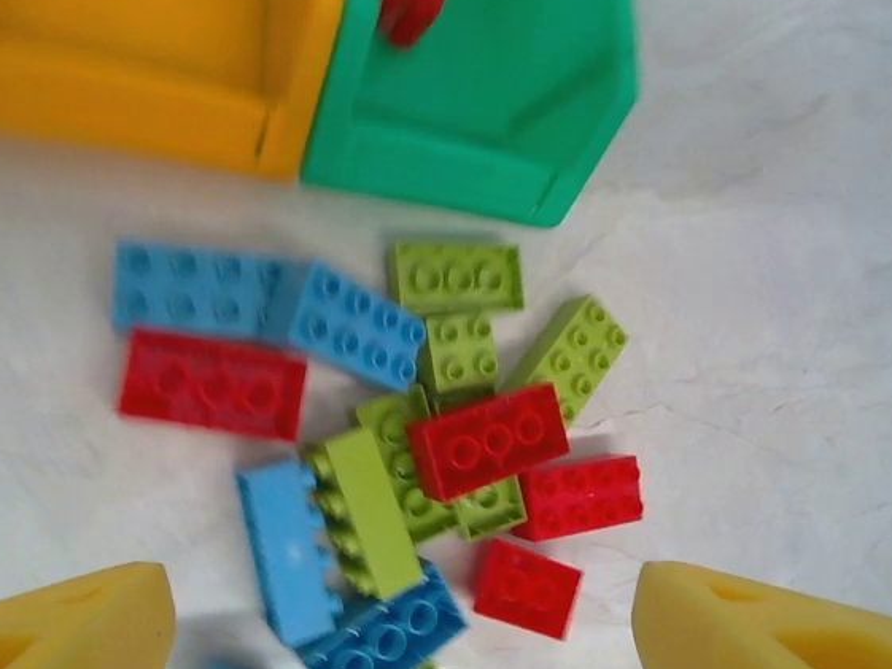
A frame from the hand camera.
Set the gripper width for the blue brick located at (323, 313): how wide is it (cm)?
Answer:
3.1
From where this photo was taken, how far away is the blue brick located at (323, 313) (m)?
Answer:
0.226
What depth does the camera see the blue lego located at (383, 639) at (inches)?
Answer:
9.7
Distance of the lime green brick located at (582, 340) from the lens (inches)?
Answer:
11.7
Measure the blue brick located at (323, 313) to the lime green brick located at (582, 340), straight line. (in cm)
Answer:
13.4
